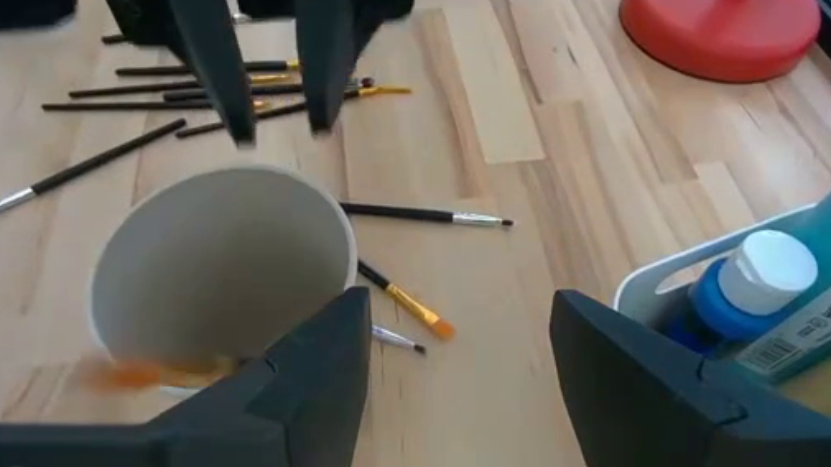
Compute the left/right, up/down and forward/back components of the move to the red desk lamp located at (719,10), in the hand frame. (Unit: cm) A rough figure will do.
22 to the right / 9 up / 35 forward
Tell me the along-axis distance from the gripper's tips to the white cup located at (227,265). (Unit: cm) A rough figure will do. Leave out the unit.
11
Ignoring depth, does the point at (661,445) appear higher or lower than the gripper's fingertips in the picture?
lower
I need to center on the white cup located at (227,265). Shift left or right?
left
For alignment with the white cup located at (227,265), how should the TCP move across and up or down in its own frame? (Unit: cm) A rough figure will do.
9 to the left / 3 down
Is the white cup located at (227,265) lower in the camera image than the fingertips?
no
